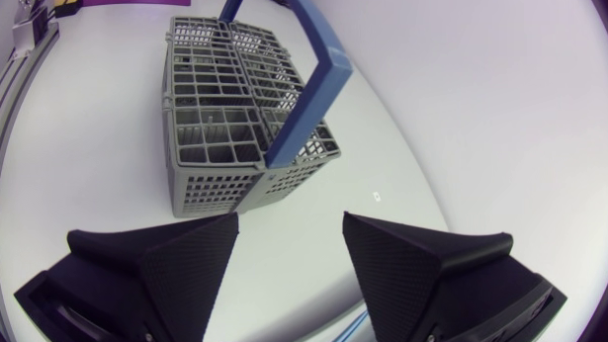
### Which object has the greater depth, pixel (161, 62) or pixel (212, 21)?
pixel (161, 62)

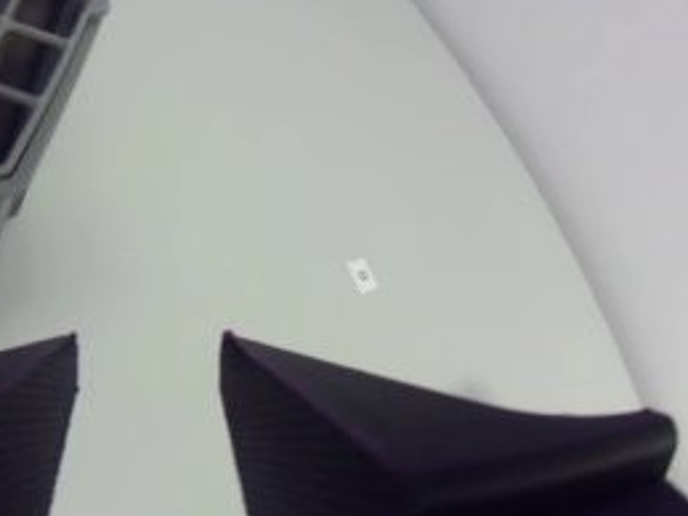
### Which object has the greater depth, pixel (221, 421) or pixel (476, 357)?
pixel (476, 357)

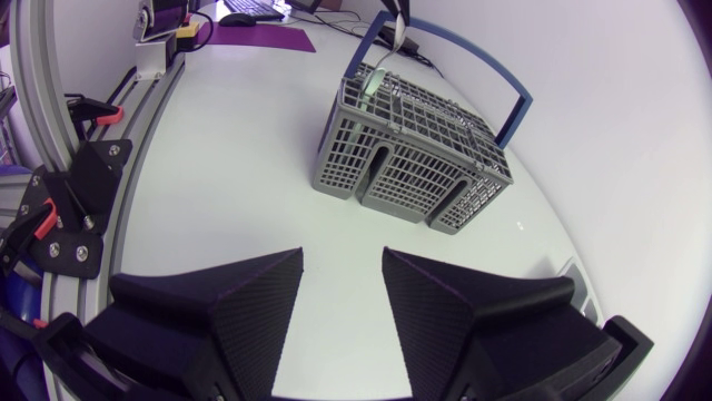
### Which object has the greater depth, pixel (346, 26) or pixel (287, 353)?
pixel (346, 26)

